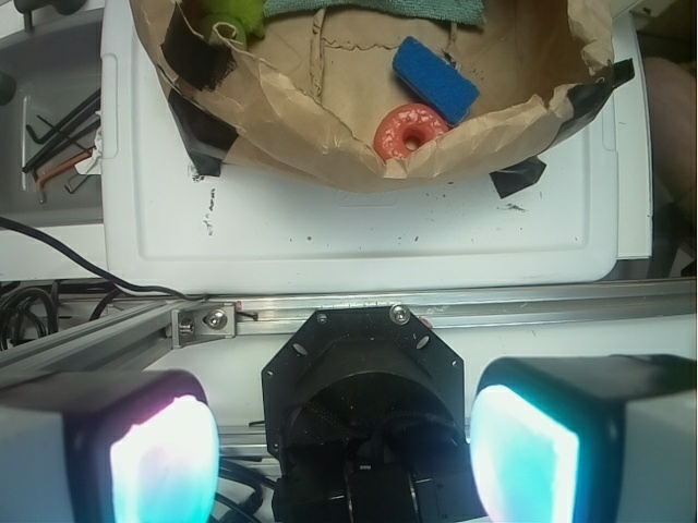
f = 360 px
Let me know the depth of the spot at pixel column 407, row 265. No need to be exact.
10 in

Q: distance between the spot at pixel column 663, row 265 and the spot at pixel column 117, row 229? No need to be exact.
17 in

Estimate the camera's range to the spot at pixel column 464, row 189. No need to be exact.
10 in

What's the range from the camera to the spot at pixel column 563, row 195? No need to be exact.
10 in

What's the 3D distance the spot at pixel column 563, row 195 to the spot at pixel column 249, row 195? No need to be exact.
9 in

